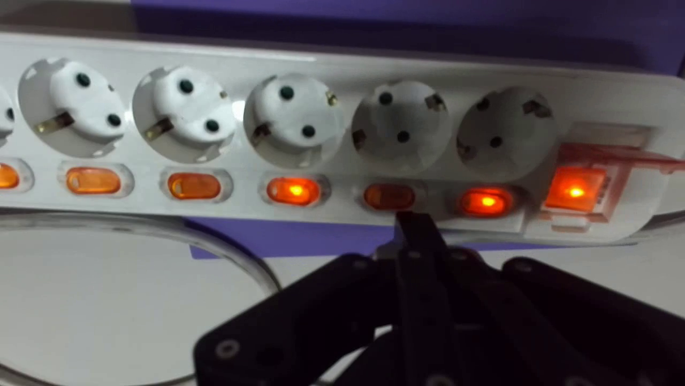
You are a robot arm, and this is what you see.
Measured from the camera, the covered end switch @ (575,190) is 17.0 cm away.
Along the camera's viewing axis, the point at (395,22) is 17.3 cm out.
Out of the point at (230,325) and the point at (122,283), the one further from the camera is the point at (122,283).
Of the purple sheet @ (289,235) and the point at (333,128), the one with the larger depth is the purple sheet @ (289,235).
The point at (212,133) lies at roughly 17.2 cm from the camera.
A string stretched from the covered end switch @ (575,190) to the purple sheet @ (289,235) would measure 14.2 cm.
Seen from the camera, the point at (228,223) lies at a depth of 21.6 cm.
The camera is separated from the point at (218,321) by 25.1 cm.
